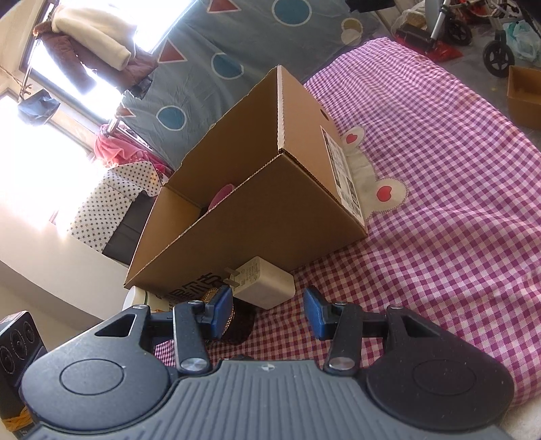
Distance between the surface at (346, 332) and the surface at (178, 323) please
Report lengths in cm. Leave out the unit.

5.6

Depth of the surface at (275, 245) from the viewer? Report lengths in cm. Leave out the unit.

21.5

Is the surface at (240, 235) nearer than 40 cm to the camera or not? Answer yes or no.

yes

